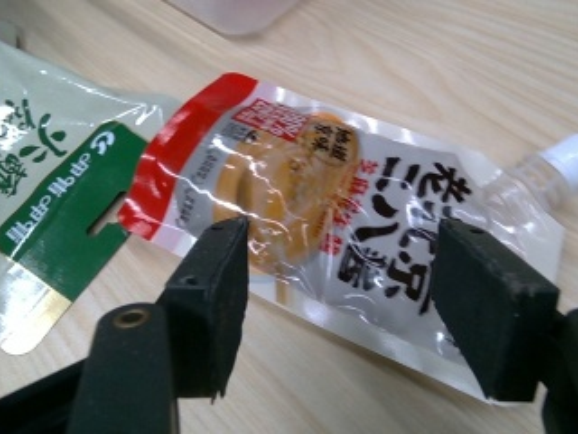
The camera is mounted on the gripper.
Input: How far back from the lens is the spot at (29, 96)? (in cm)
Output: 20.2
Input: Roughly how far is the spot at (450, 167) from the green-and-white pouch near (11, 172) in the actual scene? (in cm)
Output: 19.9
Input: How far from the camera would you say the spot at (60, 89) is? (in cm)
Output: 20.2
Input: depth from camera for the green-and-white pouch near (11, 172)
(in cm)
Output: 18.9
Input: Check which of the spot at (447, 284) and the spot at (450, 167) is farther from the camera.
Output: spot at (450, 167)
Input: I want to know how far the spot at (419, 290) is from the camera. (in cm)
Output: 13.3
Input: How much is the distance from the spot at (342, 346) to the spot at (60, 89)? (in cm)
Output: 18.5
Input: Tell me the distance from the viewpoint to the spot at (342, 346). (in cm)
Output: 14.1
